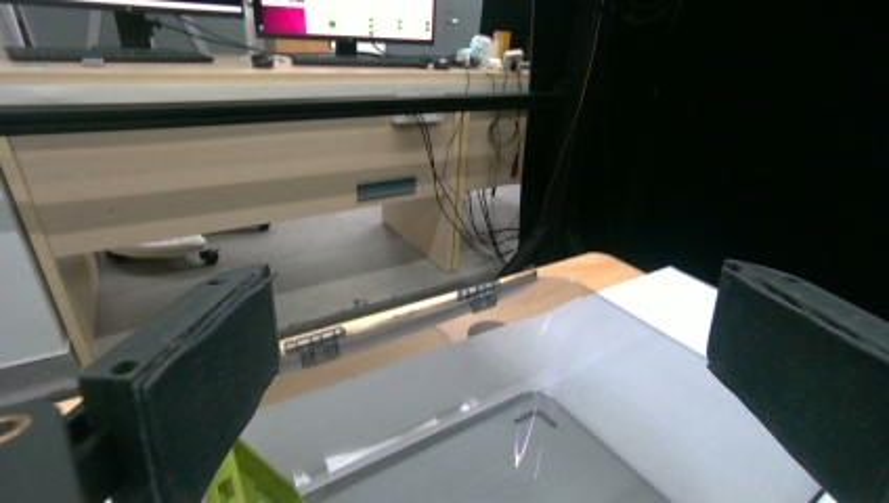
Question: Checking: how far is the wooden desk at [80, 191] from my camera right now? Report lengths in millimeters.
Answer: 1065

